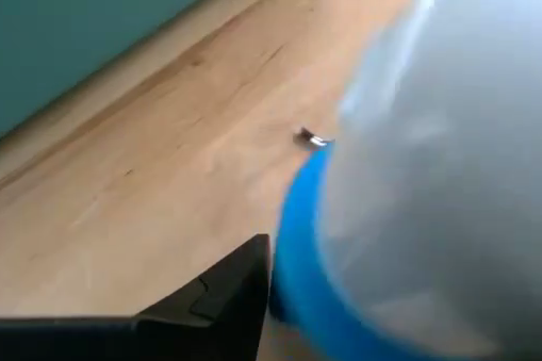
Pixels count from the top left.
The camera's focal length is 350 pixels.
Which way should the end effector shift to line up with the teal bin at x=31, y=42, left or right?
Left

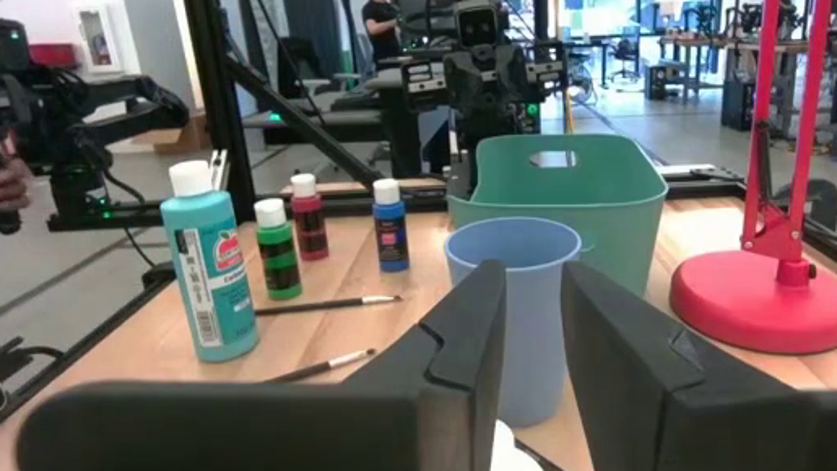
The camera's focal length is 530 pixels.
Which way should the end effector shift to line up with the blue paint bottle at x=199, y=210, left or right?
Left

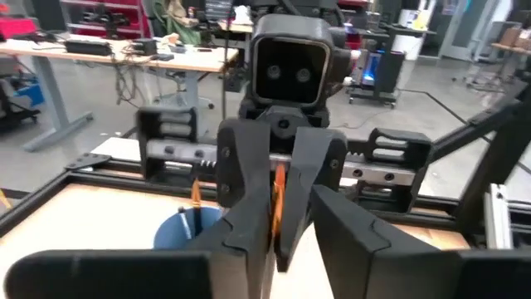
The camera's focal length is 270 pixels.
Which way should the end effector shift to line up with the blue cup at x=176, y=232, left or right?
Left

